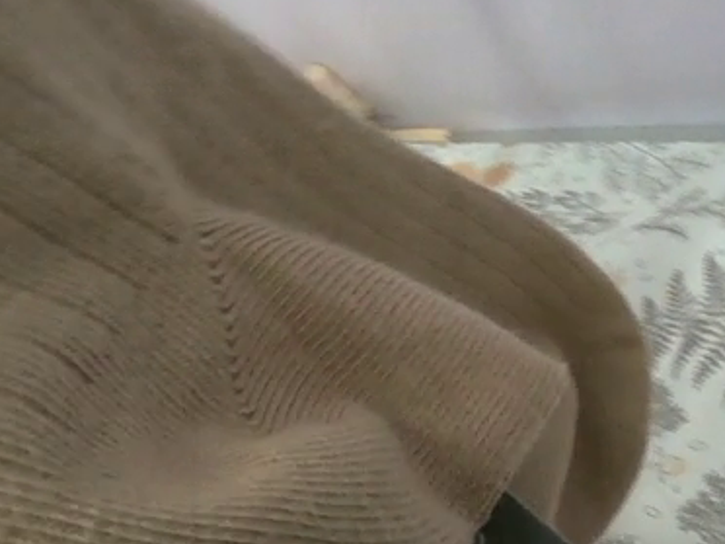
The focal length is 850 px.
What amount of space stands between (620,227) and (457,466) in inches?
15.41

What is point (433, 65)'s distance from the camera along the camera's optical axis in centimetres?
62.9

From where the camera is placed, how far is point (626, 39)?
497 mm

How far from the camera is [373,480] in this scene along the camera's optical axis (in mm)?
88

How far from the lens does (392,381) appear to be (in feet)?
0.346

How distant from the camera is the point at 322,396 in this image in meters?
0.103

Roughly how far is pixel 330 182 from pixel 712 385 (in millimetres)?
285

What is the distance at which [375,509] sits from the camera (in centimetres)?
8.6

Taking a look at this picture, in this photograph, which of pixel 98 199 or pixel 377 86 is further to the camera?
pixel 377 86

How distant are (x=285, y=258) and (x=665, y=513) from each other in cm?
27.8

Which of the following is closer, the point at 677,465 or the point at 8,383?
the point at 8,383

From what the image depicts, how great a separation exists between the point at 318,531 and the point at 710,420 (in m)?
0.310

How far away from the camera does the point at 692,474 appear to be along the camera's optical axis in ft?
1.100

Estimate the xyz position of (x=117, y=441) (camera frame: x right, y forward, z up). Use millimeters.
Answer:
(-25, 89, -18)

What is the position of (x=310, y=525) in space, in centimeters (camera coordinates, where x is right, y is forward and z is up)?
(-0.5, 8.2, -2.5)

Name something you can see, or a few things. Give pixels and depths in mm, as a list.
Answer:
- beige sock (82,307): 97 mm

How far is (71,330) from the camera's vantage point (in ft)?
0.309

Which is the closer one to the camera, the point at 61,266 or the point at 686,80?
the point at 61,266
